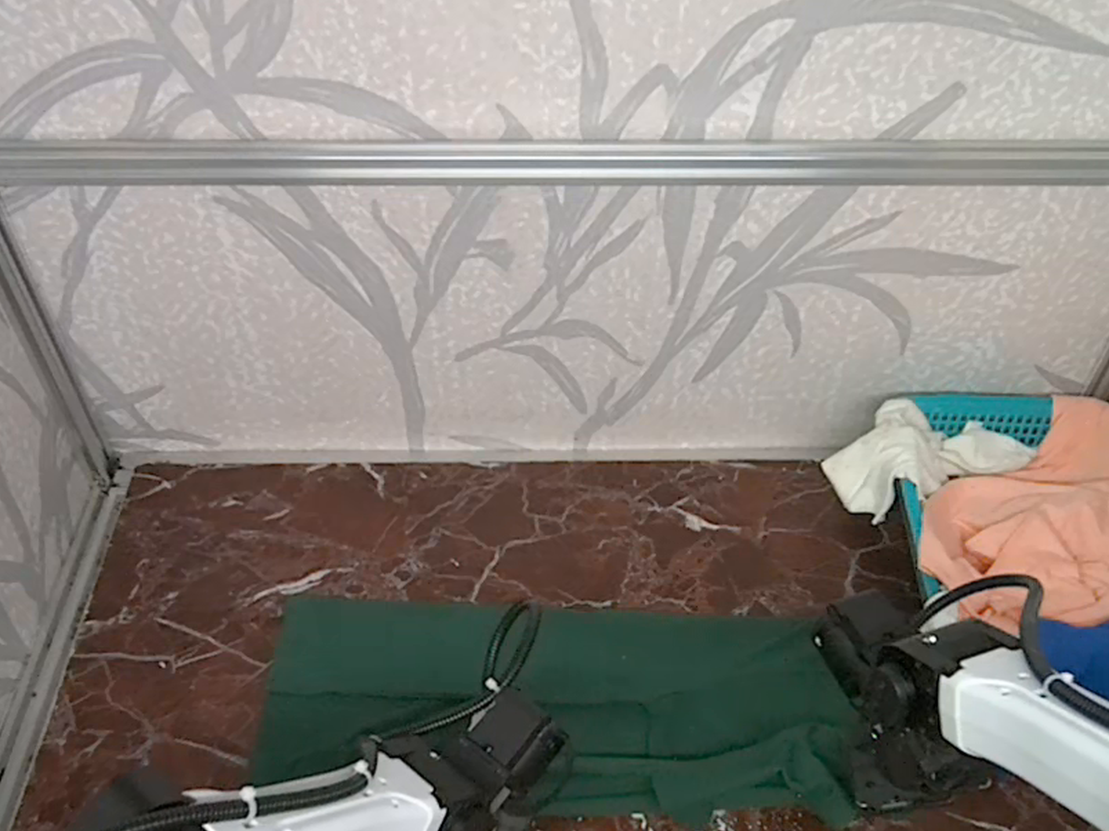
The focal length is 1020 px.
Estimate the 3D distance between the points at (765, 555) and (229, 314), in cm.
65.8
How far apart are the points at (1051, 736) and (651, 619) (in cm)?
56.5
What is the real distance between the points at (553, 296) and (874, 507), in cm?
42.5
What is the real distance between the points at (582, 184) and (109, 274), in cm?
51.1
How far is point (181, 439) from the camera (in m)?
1.270
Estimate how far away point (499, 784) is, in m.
0.724
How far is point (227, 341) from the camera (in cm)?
115.8
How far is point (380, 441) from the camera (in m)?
1.274
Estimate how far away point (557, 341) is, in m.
1.165
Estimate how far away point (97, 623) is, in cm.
109.5
